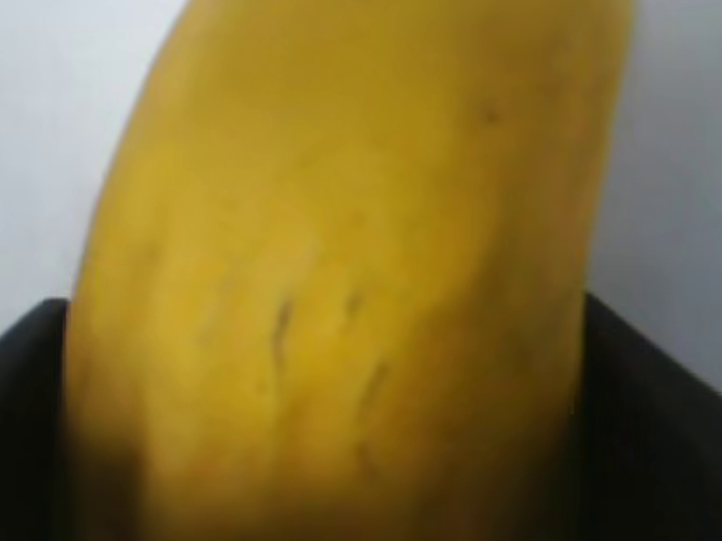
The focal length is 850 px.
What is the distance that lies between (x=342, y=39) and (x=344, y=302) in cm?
2.6

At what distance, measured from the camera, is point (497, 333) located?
0.271 feet

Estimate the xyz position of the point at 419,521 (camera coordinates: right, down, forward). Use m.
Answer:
(0.005, 0.022, 0.080)

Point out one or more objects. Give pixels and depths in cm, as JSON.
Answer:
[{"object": "mango", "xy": [337, 238], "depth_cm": 7.6}]

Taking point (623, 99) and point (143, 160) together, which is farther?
point (623, 99)

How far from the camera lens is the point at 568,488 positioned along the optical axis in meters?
0.10

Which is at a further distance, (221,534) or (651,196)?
(651,196)

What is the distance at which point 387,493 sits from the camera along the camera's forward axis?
0.08 m

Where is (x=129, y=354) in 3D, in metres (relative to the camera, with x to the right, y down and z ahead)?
(-0.022, 0.008, 0.082)

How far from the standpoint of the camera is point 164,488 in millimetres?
80

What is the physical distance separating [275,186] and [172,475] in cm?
2.8

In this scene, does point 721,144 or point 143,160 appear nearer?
point 143,160

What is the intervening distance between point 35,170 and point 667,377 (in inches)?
3.72

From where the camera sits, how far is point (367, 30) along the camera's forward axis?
8.1 centimetres

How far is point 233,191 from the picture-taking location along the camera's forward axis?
0.08 meters

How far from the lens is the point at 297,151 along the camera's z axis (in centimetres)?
7.7

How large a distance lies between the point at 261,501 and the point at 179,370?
1.4 cm

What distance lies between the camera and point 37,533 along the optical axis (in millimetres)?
102
